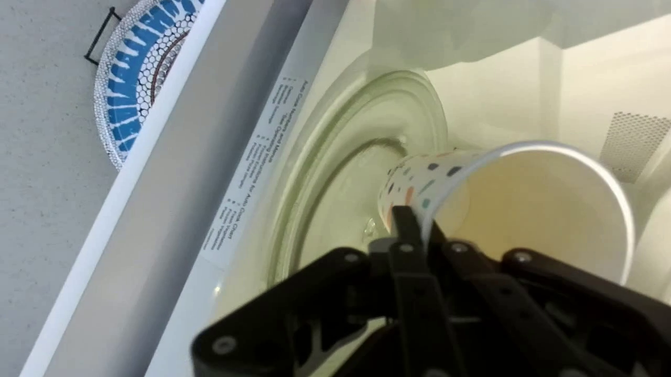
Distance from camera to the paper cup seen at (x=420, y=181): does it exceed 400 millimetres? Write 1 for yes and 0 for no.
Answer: 0
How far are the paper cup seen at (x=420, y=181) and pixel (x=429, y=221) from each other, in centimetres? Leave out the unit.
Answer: 4
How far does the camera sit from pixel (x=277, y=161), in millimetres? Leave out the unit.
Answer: 226
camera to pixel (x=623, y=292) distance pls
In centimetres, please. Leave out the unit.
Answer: 10
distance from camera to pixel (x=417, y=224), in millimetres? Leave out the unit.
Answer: 150
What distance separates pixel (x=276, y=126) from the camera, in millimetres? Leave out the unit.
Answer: 233
